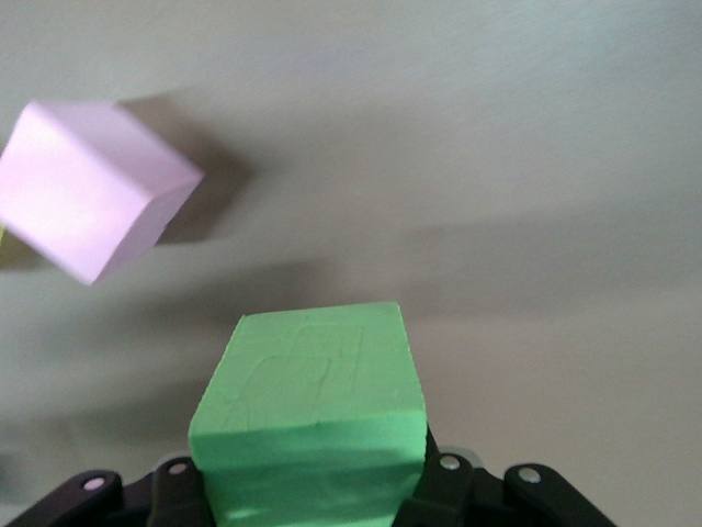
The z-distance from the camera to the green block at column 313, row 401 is 0.110 meters.
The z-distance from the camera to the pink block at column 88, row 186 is 0.191 meters.
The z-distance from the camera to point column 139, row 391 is 0.313 meters.
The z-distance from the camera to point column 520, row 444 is 0.306 meters.
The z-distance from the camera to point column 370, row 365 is 0.123 meters.
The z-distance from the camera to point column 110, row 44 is 0.223 meters.
